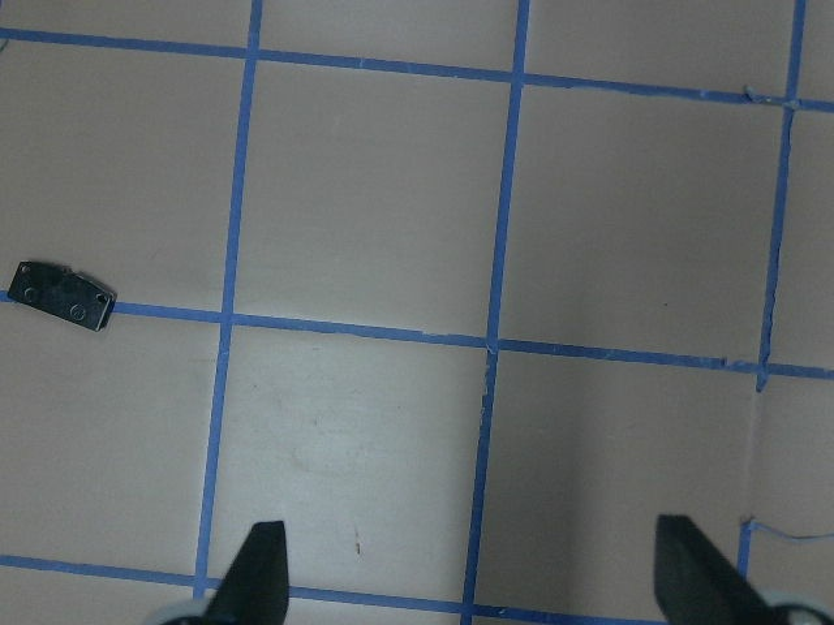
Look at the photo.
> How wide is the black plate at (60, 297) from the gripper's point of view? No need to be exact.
4 centimeters
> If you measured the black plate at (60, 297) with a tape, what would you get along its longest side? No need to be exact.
9 centimeters
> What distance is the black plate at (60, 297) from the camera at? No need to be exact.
53 centimeters
